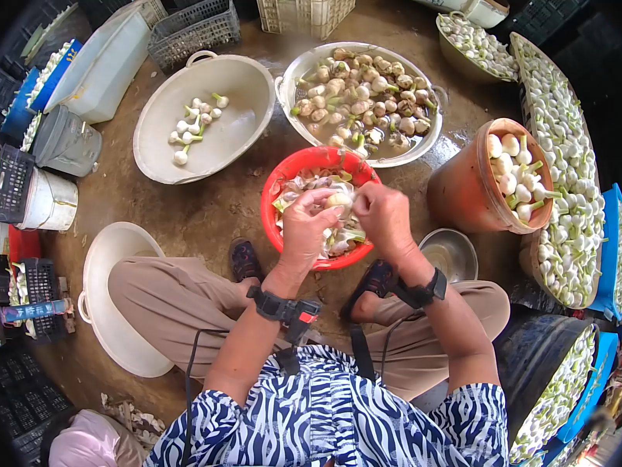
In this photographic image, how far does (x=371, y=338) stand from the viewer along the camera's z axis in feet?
1.528

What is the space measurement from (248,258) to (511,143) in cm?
87.5

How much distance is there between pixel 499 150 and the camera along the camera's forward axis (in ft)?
1.517

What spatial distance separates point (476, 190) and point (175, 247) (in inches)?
37.22

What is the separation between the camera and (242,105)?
80.8cm

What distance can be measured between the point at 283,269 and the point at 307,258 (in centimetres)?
3.6

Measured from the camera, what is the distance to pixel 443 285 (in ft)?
0.999

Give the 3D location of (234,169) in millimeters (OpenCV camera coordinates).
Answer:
(-267, -224, 778)

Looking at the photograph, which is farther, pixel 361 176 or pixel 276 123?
pixel 276 123

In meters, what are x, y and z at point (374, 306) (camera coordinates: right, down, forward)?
(0.171, 0.198, 0.611)

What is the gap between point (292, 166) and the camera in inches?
21.77

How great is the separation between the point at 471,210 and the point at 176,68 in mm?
1348

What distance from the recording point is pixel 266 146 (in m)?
0.803

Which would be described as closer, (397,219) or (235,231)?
(397,219)

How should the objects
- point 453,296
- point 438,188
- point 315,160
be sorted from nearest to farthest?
point 453,296 < point 315,160 < point 438,188

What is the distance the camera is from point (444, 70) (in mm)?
837

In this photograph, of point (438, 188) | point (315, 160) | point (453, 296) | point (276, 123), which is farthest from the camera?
point (276, 123)

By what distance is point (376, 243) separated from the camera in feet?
1.050

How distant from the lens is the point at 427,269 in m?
0.312

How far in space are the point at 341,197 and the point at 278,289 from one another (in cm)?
16.3

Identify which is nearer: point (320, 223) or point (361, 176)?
point (320, 223)

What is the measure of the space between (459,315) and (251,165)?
2.474 ft

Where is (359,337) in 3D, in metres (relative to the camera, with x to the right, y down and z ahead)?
(0.111, 0.241, 0.506)
